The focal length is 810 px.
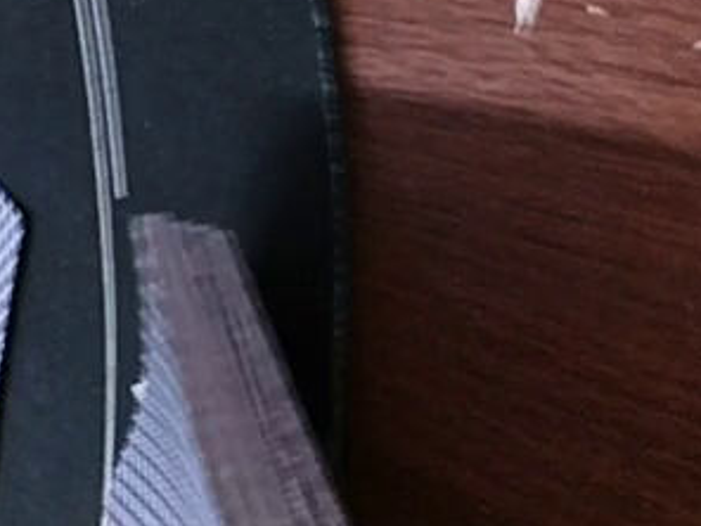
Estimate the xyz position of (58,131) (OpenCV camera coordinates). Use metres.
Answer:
(-0.054, -0.025, 0.142)

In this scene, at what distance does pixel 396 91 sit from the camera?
0.332 feet

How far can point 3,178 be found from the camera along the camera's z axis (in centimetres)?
15.6

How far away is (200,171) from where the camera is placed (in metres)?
0.121

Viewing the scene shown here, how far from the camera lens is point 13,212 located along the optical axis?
153 mm

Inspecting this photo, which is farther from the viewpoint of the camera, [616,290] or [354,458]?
[354,458]

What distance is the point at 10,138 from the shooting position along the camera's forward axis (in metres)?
0.152

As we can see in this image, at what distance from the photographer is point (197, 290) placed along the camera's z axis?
0.345 ft

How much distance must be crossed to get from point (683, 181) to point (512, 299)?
2.5 cm

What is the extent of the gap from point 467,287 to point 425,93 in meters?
0.025

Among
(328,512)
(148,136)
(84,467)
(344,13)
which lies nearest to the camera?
(328,512)

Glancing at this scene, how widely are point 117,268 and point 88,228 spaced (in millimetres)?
10

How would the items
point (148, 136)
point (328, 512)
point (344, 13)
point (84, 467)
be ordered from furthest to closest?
1. point (84, 467)
2. point (148, 136)
3. point (344, 13)
4. point (328, 512)

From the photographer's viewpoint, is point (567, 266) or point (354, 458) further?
point (354, 458)

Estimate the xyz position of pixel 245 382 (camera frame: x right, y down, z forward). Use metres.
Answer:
(-0.012, 0.014, 0.094)

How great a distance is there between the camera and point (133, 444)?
0.137 meters

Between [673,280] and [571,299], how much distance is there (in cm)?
1.3

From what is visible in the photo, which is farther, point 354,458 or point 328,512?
point 354,458

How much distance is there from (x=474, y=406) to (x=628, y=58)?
0.047 m

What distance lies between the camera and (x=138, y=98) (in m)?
0.127

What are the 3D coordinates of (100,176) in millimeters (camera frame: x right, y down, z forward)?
(-44, -15, 136)

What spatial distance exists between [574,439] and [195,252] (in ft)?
0.187

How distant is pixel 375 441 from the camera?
4.41 inches
